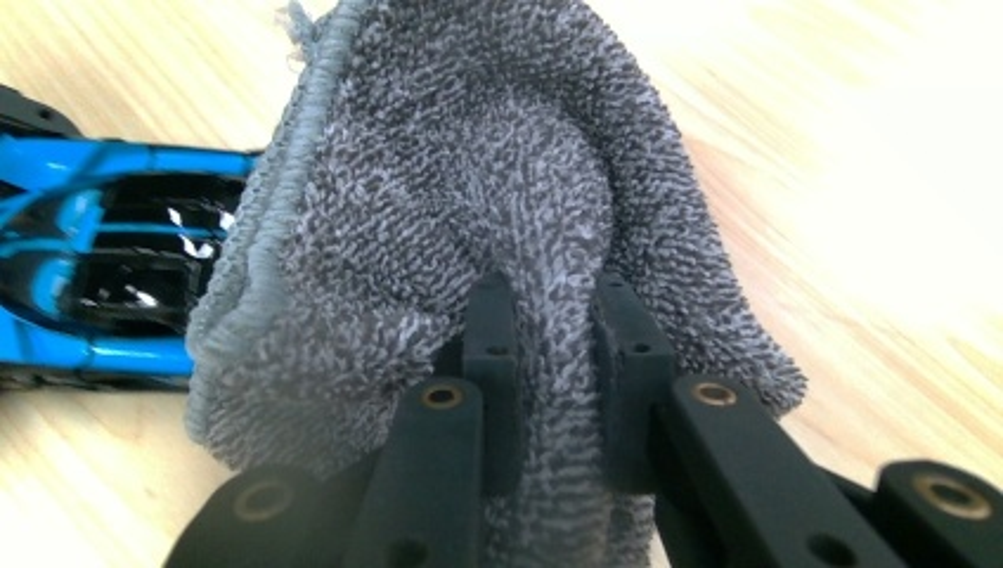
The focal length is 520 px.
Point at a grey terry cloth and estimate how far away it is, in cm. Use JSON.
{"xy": [474, 155], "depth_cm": 9.6}
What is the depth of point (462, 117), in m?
0.10
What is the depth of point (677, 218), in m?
0.09
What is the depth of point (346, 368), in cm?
8.4
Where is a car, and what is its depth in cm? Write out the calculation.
Position in the image: (117, 207)
Edge pixels: (63, 381), (124, 142)
Span in pixels = sqrt((124 - 63)^2 + (381 - 142)^2) = 247 px
True span: about 6.3 cm
Depth = focal length * true span / span in pixels = 520 * 6.3 / 247 = 13.3 cm
